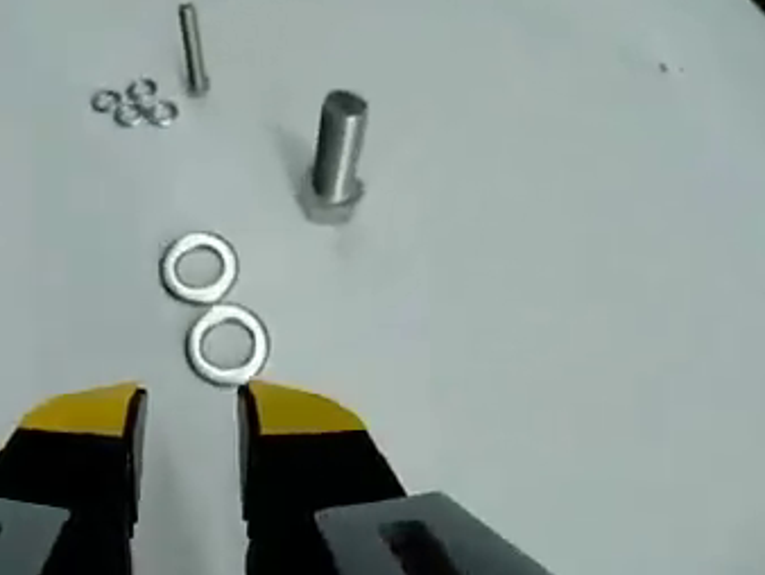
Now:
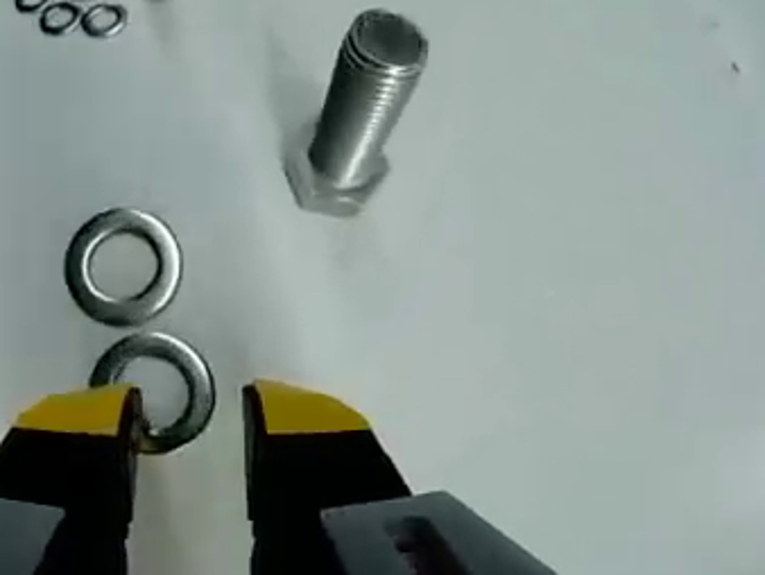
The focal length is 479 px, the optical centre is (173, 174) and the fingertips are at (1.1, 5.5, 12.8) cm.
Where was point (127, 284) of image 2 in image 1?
[204, 279]
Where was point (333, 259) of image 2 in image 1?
[329, 257]
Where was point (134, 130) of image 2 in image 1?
[193, 184]
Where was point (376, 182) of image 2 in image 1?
[359, 196]
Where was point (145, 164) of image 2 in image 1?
[204, 205]
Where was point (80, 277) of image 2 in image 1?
[169, 278]
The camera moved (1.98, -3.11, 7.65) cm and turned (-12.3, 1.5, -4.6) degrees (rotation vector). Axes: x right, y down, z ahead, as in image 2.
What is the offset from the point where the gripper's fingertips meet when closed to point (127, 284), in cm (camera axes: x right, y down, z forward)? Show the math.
Same point in image 1: (204, 279)
Lens distortion: small
Corrected for the turn = (204, 279) rotated by (12.3, -1.5, 4.6) degrees = (187, 176)
Parallax in y = 176 - 284 = -108 px
Pixels from centre = 176 - 174 = 2 px
Depth = (focal length * move down - pixels from centre * move ahead) / parallax = (479 * (-3.11) - 2 * 7.65) / (-108) = (-1489.69 - 15.3) / (-108) = -1504.99 / (-108) = 13.9 cm
Right of the camera = (x - centre x) * depth / focal length = (127 - 173) * 13.9 / 479 = -1.3 cm
Down from the camera = (y - centre y) * depth / focal length = (284 - 174) * 13.9 / 479 = 3.2 cm
Offset = (right, down, depth) - fingertips = (-1.3, 3.2, 13.9) - (1.1, 5.5, 12.8) = (-2.4, -2.3, 1.1) cm
Between the fingers? no
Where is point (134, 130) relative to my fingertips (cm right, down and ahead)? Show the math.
Same point in image 1: (193, 184)
Lens distortion: small
Corrected for the turn = (193, 184) rotated by (12.3, -1.5, 4.6) degrees = (184, 81)
Parallax in x = 184 - 134 = 50 px
Pixels from centre = 184 - 173 = 11 px
Depth = (focal length * move right - pixels from centre * move ahead) / parallax = (479 * 1.98 - 11 * 7.65) / 50 = (948.42 - 84.15) / 50 = 864.27 / 50 = 17.3 cm
Right of the camera = (x - centre x) * depth / focal length = (134 - 173) * 17.3 / 479 = -1.4 cm
Down from the camera = (y - centre y) * depth / focal length = (130 - 174) * 17.3 / 479 = -1.6 cm
Offset = (right, down, depth) - fingertips = (-1.4, -1.6, 17.3) - (1.1, 5.5, 12.8) = (-2.5, -7.1, 4.5) cm
Between the fingers? no
